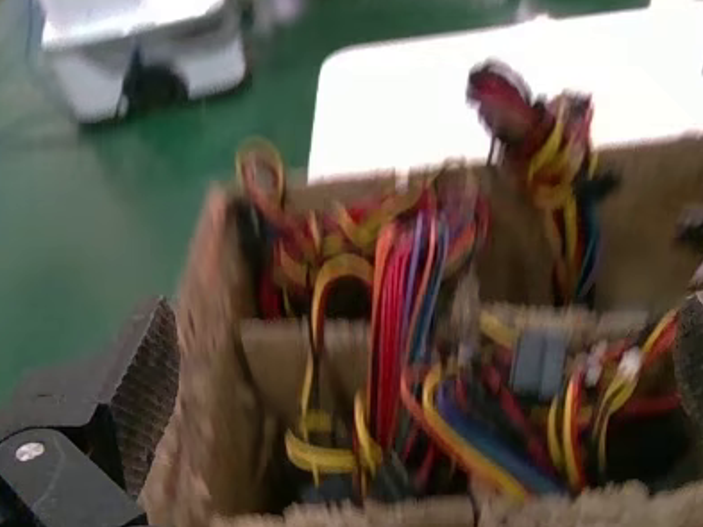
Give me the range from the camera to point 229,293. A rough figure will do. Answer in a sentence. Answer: Looking through the camera, point 229,293 is about 33 centimetres away.
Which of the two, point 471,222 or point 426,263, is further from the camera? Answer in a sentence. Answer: As for point 471,222 and point 426,263, the farther away is point 471,222.
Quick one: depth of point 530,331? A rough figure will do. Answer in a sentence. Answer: From where the picture was taken, point 530,331 is about 26 centimetres away.
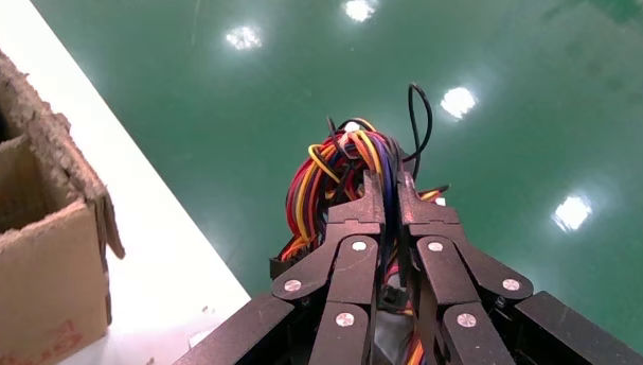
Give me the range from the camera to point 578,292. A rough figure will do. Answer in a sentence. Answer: Looking through the camera, point 578,292 is about 176 centimetres away.
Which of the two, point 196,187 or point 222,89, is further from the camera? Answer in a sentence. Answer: As for point 196,187 and point 222,89, the farther away is point 222,89.
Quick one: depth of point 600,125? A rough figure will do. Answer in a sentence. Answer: From where the picture was taken, point 600,125 is about 252 centimetres away.
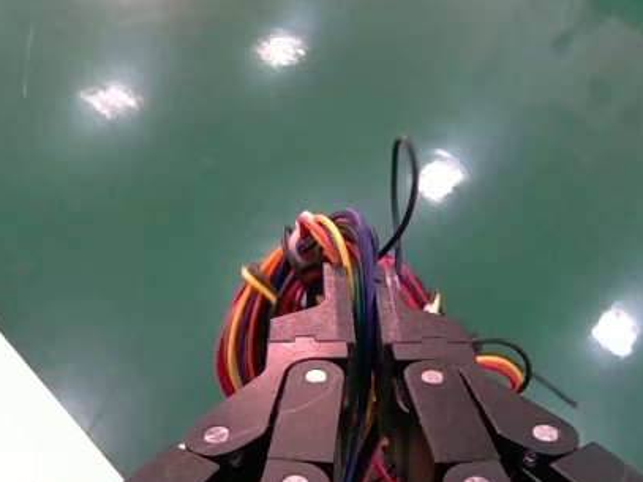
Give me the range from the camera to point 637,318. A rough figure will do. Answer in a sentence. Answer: Looking through the camera, point 637,318 is about 209 centimetres away.
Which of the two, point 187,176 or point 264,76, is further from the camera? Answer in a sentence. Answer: As for point 187,176 and point 264,76, the farther away is point 264,76.
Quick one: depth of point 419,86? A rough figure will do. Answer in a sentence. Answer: From where the picture was taken, point 419,86 is about 254 centimetres away.
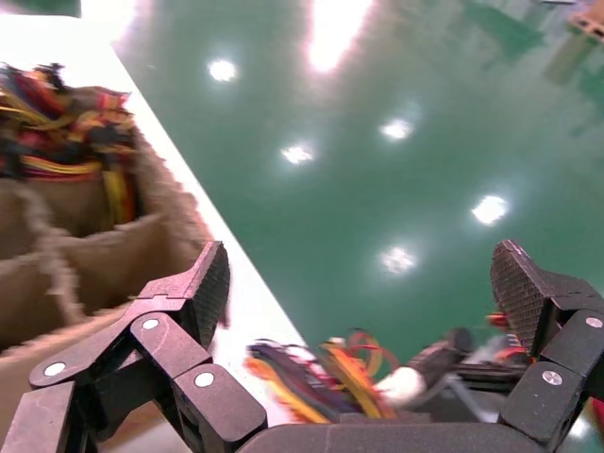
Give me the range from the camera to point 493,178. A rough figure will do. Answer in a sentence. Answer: Looking through the camera, point 493,178 is about 227 centimetres away.
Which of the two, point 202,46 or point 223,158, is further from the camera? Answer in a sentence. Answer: As for point 202,46 and point 223,158, the farther away is point 202,46.
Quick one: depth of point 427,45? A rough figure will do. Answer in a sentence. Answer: From where the picture was taken, point 427,45 is about 323 centimetres away.
